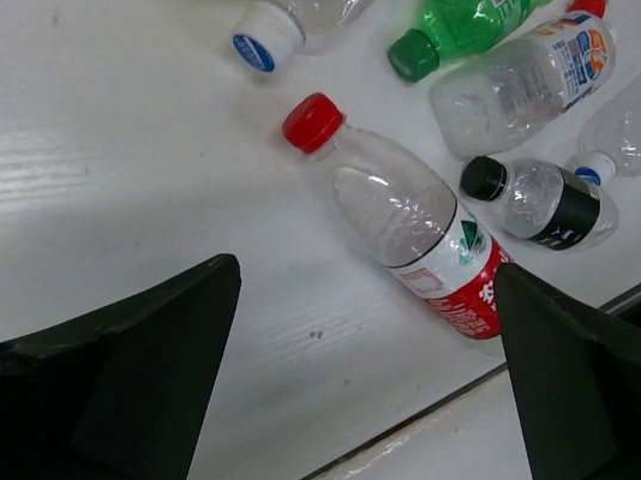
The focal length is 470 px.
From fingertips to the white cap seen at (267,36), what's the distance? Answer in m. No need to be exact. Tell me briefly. My estimate: 0.14 m.
